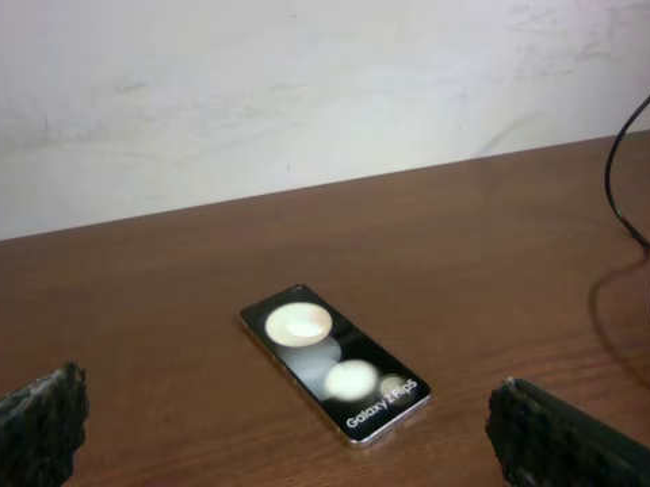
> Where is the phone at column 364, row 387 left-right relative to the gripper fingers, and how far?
The side-to-side move that centers the gripper on the phone is 4.8 cm right.
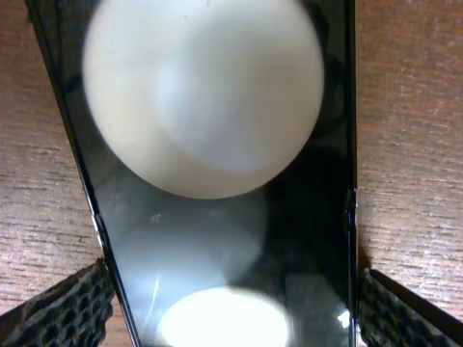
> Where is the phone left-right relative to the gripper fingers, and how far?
The side-to-side move that centers the gripper on the phone is 0.1 cm left.
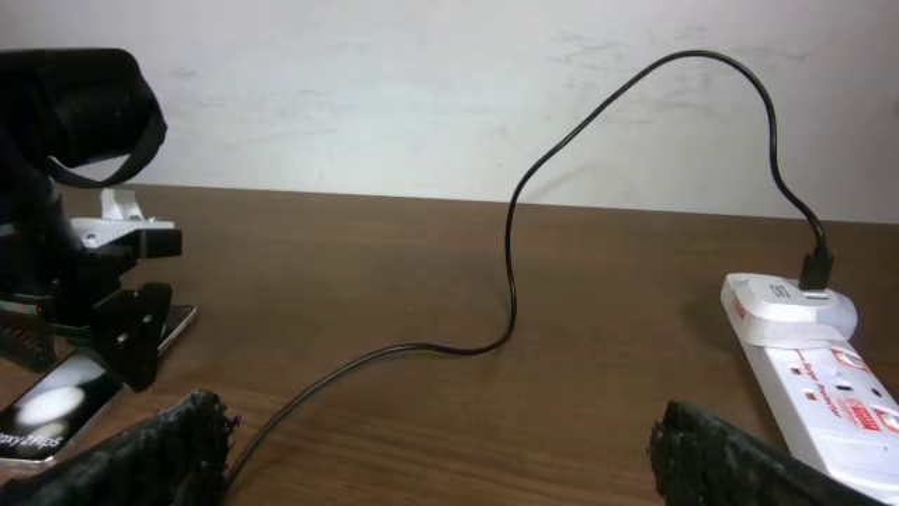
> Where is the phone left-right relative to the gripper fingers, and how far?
The side-to-side move that centers the gripper on the phone is 27.9 cm left.
